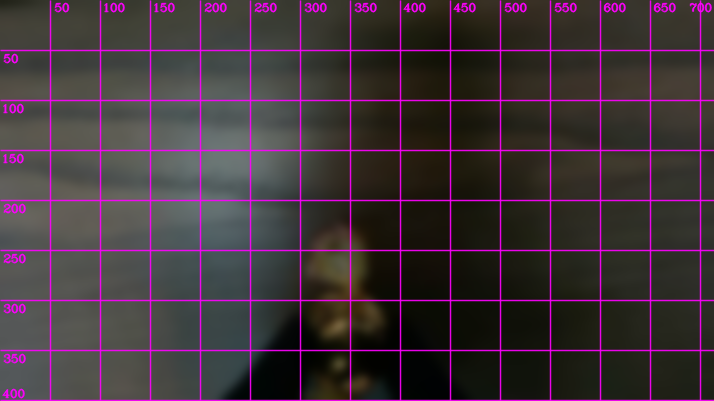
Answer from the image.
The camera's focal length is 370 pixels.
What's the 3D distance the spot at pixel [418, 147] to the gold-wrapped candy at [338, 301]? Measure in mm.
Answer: around 44 mm
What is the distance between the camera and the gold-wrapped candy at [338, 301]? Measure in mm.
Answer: around 91 mm
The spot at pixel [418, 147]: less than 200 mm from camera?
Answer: yes
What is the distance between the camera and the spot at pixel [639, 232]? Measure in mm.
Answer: around 97 mm
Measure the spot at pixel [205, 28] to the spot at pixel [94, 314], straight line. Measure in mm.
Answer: around 84 mm
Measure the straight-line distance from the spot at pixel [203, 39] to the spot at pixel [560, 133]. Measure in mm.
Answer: around 94 mm
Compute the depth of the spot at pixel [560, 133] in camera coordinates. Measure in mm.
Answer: around 93 mm
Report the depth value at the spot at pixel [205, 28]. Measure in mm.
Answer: around 91 mm
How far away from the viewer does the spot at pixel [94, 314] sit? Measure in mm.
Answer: around 102 mm
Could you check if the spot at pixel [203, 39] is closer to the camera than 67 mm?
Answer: no
